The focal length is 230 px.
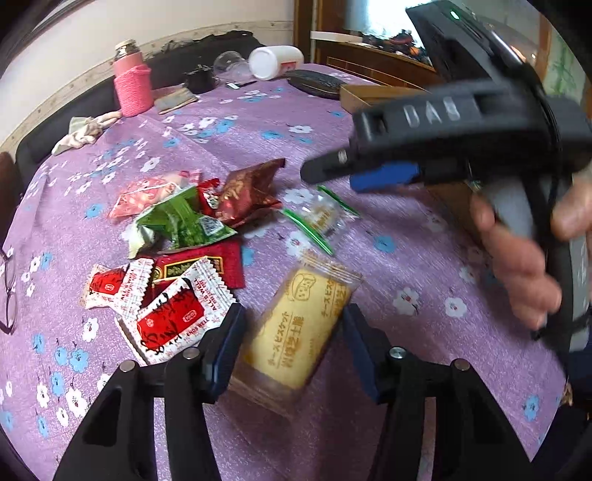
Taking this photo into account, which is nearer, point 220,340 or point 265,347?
point 220,340

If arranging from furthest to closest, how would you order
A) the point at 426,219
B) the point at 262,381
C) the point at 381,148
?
the point at 426,219 → the point at 262,381 → the point at 381,148

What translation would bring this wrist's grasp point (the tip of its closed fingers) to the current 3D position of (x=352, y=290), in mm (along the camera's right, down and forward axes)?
(36, -9, 6)

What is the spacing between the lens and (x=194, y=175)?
19.2cm

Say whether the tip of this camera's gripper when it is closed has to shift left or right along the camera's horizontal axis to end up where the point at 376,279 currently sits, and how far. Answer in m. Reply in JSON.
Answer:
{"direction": "right", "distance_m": 0.054}

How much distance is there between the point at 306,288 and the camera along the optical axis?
0.124 metres

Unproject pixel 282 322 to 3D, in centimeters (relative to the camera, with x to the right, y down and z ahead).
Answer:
(-0.6, 3.8, 11.3)

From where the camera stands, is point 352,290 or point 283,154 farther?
point 283,154

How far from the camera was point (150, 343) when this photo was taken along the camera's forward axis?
0.100m

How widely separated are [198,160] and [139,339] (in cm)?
18.2

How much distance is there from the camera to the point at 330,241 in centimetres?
15.8

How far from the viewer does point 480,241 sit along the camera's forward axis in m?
0.157

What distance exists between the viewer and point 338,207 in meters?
0.167

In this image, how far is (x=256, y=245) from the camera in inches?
6.14

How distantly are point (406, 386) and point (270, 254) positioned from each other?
0.380ft

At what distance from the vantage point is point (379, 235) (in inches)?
6.40

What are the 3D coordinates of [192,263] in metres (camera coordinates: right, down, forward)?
(-0.060, 0.009, 0.125)

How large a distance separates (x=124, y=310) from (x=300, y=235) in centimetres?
12.7

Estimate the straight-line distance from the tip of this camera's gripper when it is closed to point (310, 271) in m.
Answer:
0.024

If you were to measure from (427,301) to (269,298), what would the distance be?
10.5cm

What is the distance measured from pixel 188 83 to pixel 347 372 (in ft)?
1.867

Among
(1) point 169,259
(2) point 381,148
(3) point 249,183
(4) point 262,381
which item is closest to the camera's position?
(2) point 381,148

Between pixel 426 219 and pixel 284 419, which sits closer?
pixel 284 419

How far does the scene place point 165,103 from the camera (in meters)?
0.339

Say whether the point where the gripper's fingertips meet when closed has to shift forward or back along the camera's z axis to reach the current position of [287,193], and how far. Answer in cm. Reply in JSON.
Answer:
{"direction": "forward", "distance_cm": 5.3}

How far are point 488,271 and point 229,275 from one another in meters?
0.207

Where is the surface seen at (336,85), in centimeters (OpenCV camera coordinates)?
(7.1, -27.4, 30.5)
